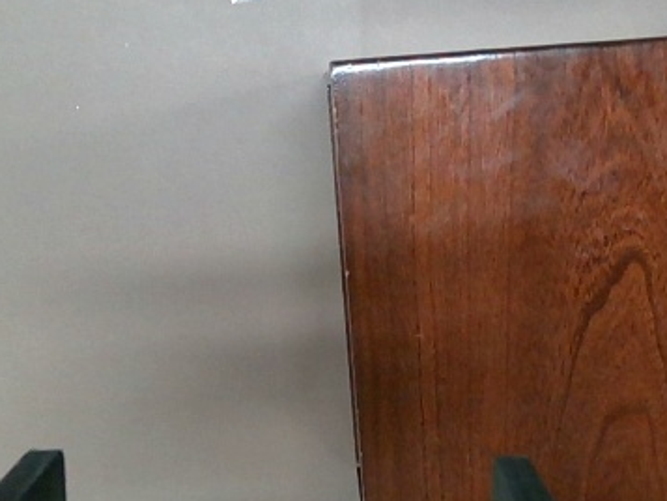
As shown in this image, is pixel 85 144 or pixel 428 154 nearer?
pixel 428 154

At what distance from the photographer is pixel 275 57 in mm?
569

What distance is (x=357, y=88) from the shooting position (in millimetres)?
371

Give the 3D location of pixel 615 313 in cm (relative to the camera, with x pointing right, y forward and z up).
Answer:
(15.5, 40.3, -3.4)

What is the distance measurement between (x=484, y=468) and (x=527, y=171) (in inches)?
6.67

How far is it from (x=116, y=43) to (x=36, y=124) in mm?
92

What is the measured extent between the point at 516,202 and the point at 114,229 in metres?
0.346

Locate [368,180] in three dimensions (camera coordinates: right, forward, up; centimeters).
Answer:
(1.9, 38.2, 3.7)

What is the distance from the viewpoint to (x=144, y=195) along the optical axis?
0.589m

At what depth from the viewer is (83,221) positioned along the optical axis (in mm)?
592

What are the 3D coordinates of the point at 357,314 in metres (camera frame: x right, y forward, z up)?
(0.013, 0.397, -0.034)

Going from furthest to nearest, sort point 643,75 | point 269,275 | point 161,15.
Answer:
point 269,275 → point 161,15 → point 643,75

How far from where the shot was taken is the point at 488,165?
1.255 feet

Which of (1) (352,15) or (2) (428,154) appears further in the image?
(1) (352,15)

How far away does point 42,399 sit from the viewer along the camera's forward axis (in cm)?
62.2

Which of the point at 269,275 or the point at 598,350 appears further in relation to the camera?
the point at 269,275

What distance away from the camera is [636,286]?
1.312ft

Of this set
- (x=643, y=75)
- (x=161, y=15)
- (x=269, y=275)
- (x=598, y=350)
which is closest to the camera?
(x=643, y=75)

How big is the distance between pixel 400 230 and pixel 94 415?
1.219 ft

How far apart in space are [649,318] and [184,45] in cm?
39.0

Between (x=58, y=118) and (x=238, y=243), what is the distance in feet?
0.578

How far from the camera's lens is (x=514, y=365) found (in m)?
0.407

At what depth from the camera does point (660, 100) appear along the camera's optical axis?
14.91 inches
